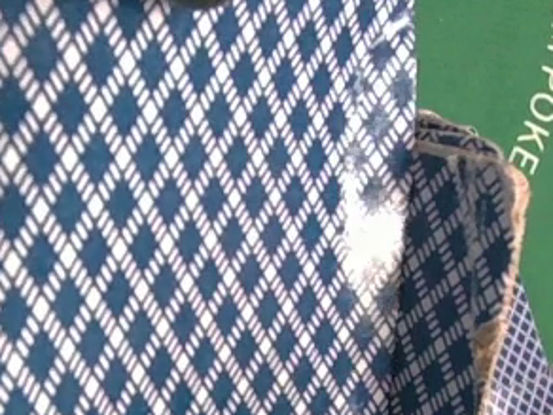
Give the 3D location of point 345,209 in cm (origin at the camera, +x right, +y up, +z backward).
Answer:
(0.6, 0.0, -6.3)

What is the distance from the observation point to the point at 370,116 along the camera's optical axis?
0.207 feet

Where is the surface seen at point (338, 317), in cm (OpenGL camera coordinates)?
(0.5, -0.9, -6.4)

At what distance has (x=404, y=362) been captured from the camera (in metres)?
0.07

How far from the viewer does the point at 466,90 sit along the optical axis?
0.25m

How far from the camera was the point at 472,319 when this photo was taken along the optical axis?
63 mm

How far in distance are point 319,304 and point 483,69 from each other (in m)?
0.21

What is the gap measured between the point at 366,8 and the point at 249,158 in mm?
17

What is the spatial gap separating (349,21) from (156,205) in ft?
0.07

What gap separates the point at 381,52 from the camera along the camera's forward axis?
0.06 m

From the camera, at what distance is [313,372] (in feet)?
0.21

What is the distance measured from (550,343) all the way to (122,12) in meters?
0.24

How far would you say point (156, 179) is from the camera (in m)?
0.05

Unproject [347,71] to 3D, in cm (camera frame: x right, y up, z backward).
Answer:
(0.6, 1.1, -6.2)

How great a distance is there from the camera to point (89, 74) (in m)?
0.05

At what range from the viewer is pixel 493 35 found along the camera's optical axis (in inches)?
9.98

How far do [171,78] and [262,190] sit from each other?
0.01m
